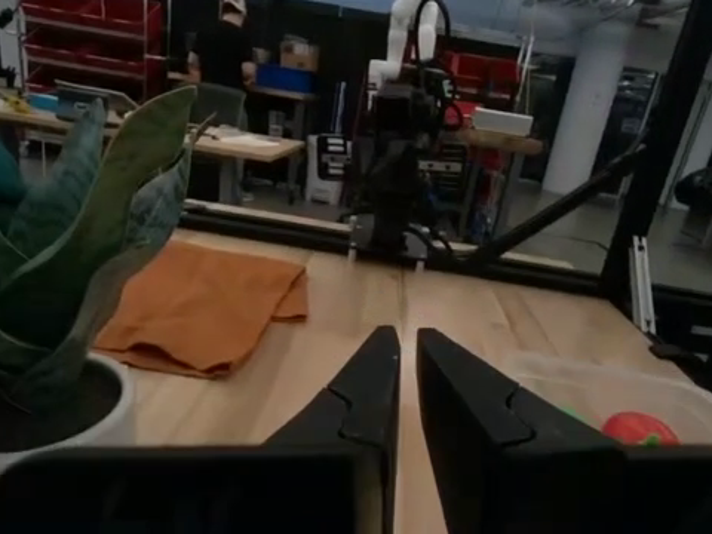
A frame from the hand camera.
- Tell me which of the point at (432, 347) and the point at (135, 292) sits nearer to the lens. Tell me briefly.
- The point at (432, 347), it seems.
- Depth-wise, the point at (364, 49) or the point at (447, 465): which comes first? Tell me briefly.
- The point at (447, 465), I think.
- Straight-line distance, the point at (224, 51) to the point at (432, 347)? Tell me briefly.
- 447.2cm
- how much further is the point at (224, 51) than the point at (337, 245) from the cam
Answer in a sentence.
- It's 325.7cm farther away.
